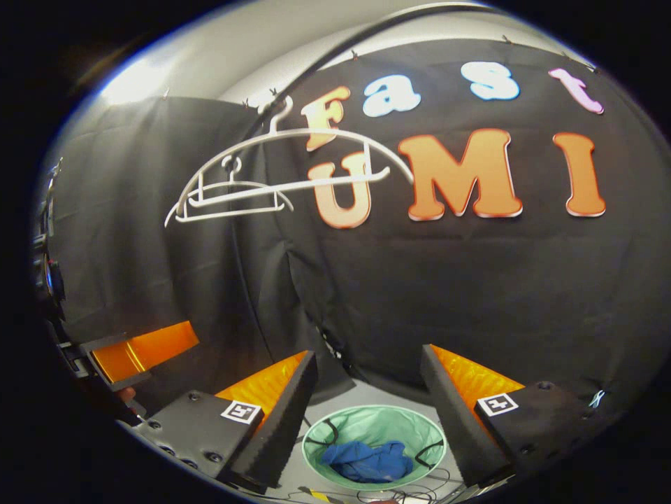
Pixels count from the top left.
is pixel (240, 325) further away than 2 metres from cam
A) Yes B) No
B) No
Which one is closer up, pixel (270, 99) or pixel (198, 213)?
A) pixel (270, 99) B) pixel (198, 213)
A) pixel (270, 99)
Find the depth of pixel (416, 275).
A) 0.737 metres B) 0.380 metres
A) 0.737 metres
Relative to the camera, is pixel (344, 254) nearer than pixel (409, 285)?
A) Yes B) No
B) No
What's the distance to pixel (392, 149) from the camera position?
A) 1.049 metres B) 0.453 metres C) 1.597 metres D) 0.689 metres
D) 0.689 metres
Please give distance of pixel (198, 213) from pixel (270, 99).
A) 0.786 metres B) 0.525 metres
A) 0.786 metres
